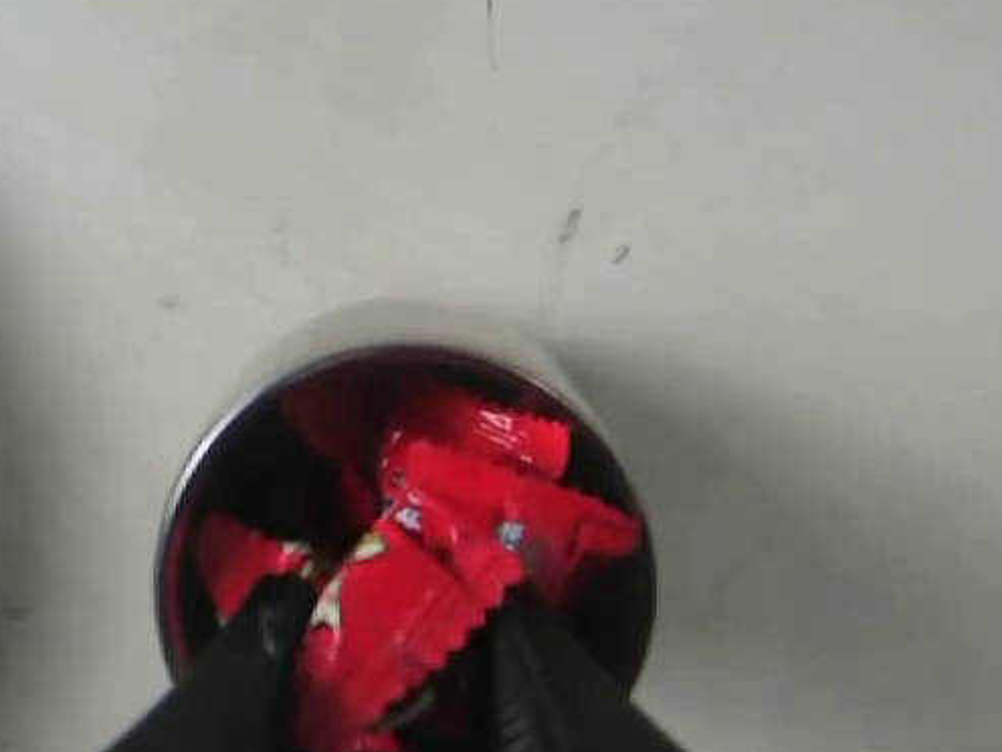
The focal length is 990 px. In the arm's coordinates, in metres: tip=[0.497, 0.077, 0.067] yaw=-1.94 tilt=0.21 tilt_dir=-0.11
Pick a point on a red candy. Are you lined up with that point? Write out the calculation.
Red candy: at (411, 639)
Spot straight below the gripper: (399, 645)
Gap right in the image ≈ 0.001 m
Gap up in the image ≈ 0.008 m
Image right, in the arm's axes = (cos(yaw), sin(yaw)) = (cos(-1.94), sin(-1.94)) = (-0.361, -0.933)
Image up, in the arm's axes = (-sin(yaw), cos(yaw)) = (0.933, -0.361)
Move = gap right × image right + gap up × image up = 0.001 × (-0.361, -0.933) + 0.008 × (0.933, -0.361) = (0.007, -0.004) m
Target = tip + move = (0.497, 0.077) + (0.007, -0.004) = (0.504, 0.073) m
Length of the move = √(0.007² + (-0.004)²) = 0.008 m
Lined up (within 0.02 m)? 0.008 < 0.02, so yes
